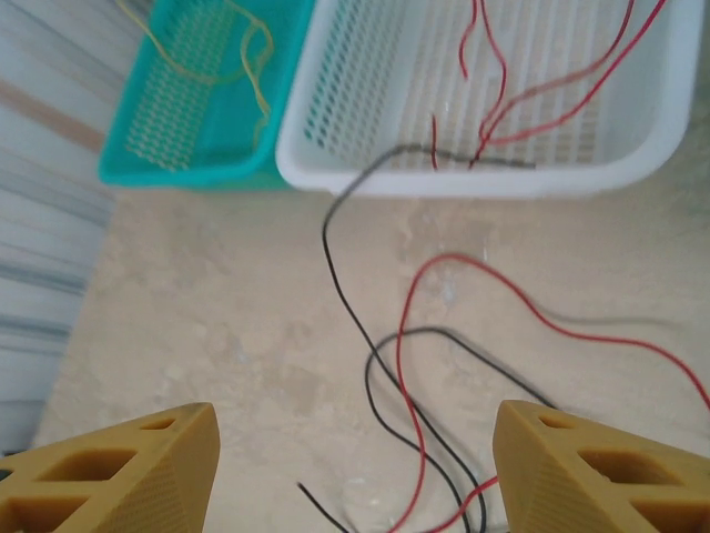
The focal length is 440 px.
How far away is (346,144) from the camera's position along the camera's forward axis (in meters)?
0.389

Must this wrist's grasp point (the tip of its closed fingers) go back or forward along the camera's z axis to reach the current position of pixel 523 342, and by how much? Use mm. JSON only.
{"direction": "forward", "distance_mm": 223}

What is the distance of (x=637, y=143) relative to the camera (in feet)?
0.758

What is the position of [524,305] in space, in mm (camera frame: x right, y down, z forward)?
(128, 31, 324)

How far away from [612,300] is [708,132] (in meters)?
0.131

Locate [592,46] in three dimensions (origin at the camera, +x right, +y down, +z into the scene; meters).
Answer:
(0.192, -0.174, 0.346)

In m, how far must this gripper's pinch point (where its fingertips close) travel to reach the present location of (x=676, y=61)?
0.247

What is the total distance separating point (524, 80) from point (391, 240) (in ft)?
0.577

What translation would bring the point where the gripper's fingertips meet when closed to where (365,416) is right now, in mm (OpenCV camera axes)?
(10, 93, 268)

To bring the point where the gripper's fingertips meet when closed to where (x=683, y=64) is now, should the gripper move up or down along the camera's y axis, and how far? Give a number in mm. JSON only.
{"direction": "up", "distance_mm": 133}

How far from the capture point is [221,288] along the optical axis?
0.489 metres

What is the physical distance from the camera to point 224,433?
429mm

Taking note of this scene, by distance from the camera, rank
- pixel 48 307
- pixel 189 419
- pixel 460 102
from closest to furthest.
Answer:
1. pixel 189 419
2. pixel 460 102
3. pixel 48 307

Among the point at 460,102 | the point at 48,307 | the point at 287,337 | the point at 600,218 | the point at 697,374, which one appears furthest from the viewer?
the point at 48,307

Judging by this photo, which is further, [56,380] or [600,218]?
[56,380]

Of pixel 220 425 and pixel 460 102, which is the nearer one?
pixel 460 102

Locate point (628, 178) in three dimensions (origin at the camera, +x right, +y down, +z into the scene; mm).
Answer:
(138, -43, 216)

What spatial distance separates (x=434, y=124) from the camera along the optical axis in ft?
1.299

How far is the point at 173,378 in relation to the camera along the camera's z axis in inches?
19.17

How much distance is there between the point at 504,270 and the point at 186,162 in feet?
1.378

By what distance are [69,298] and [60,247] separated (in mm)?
80

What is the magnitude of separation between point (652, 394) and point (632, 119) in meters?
0.173

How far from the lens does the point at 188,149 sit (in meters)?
0.560

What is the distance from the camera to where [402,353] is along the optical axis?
361mm

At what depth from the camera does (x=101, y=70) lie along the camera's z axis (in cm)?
68.7

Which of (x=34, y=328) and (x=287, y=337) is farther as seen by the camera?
(x=34, y=328)

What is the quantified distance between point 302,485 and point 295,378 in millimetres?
91
